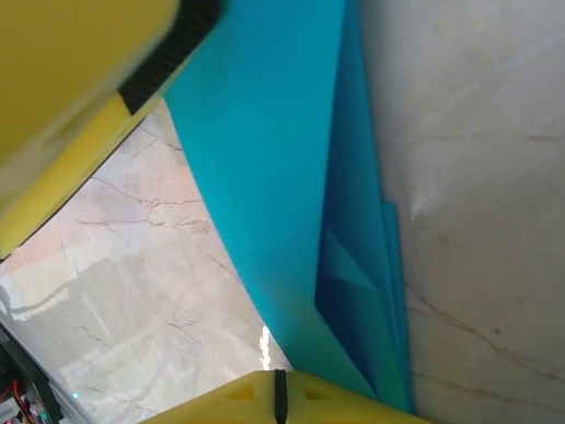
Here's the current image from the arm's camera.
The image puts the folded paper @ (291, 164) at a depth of 7 cm.
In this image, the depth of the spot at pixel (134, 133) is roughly 10 cm.
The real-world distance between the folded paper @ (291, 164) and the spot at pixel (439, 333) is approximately 3 cm.
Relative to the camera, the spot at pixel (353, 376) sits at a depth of 7 cm.
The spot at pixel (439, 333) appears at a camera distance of 6 cm.
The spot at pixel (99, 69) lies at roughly 3 cm from the camera.
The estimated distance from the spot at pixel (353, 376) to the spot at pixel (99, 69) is 6 cm.
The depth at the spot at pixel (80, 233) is 15 cm.
